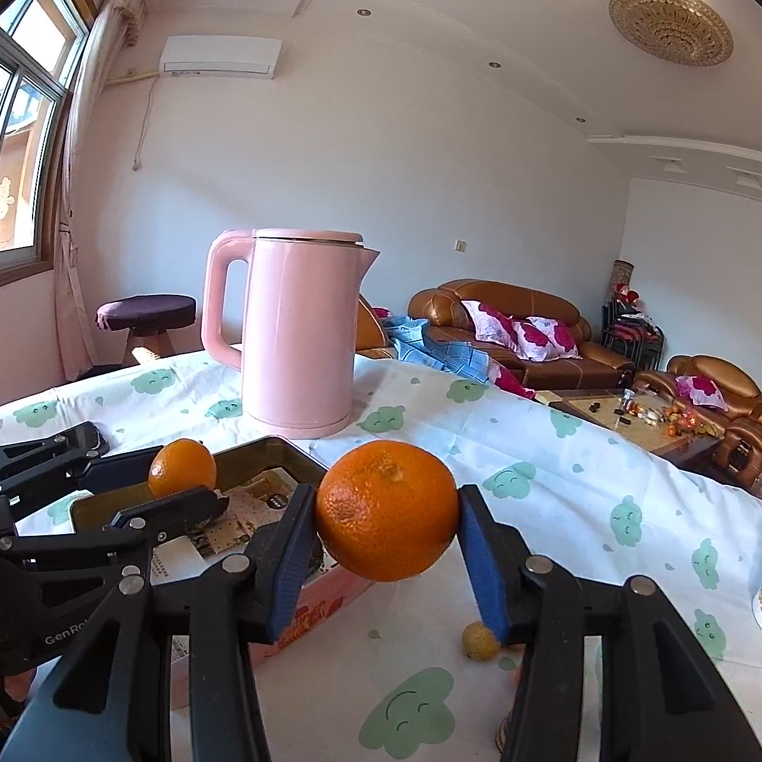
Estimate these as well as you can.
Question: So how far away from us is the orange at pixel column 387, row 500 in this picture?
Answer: 9.9 cm

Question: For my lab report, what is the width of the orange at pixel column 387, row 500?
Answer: 4.3 cm

